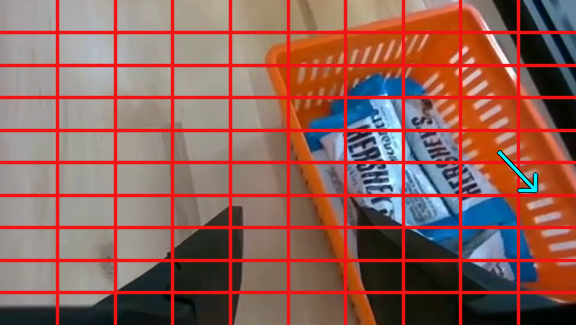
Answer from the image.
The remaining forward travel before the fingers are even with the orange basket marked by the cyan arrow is 6.9 cm.
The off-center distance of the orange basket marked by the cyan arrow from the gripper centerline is 11.3 cm to the right.
